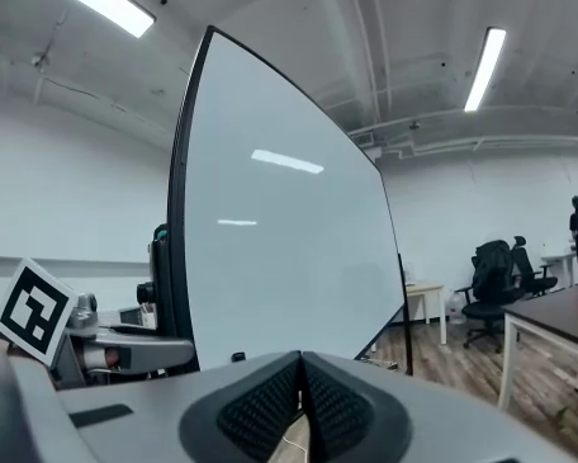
[request] Which is the closer of the two, the spot at (361,98) or the spot at (133,206)? Return JSON.
[reply] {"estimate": "spot at (133,206)"}
[request] depth of the spot at (423,259)
Answer in m. Return JSON.
[reply] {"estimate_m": 2.76}
[request] Quick check: how far is the spot at (423,259) from the spot at (434,137) (m)? Return JSON.
[reply] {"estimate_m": 2.25}
[request] Give the depth of the spot at (450,122) relative to the camera. Answer in m. Return JSON.
[reply] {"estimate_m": 2.62}
[request] Where along the depth axis is the spot at (434,137), counting from the camera (m)? Return JSON.
[reply] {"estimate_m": 2.81}
[request] What's the range from the camera to the spot at (155,212) (m)? Return JSON.
[reply] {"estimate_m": 2.37}
[request] What is the Euclidean distance between the spot at (450,122) and the spot at (460,124) (m)? Return JSON.
[reply] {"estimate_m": 0.24}
[request] How far into the scene is the spot at (460,124), counting from the camera (m)? Return JSON.
[reply] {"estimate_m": 2.59}
